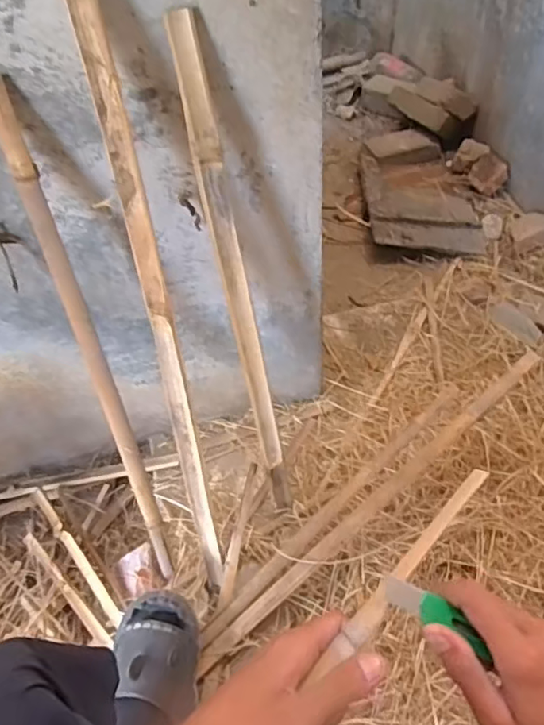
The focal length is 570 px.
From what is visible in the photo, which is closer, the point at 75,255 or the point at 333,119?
the point at 75,255

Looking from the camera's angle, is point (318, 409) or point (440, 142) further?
point (440, 142)

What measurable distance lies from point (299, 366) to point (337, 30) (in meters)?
1.437

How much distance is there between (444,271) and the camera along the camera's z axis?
136.8 centimetres

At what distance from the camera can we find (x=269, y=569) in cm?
86.6

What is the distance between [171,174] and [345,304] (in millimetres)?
718

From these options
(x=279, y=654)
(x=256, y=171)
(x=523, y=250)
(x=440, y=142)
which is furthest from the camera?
(x=440, y=142)

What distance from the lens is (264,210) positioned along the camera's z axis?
0.793 m

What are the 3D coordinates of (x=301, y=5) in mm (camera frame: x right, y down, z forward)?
(31, -377, 594)

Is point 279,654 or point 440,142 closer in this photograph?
point 279,654

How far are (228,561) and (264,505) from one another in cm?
16.0

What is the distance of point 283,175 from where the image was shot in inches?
29.61

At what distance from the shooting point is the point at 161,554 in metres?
0.948

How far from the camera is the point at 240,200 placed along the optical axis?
0.772 metres

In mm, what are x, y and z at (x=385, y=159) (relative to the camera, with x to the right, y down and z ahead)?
(319, -571, 1583)

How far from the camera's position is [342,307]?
4.417 ft

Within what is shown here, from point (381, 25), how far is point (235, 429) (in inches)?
62.10

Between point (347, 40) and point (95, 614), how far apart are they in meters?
1.923

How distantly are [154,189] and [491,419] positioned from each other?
0.747 metres

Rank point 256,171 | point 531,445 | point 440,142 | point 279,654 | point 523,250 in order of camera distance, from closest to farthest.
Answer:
point 279,654 < point 256,171 < point 531,445 < point 523,250 < point 440,142

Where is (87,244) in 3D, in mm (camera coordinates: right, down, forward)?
(-245, -157, 749)

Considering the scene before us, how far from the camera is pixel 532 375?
1.161 m

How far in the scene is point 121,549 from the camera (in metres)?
1.034
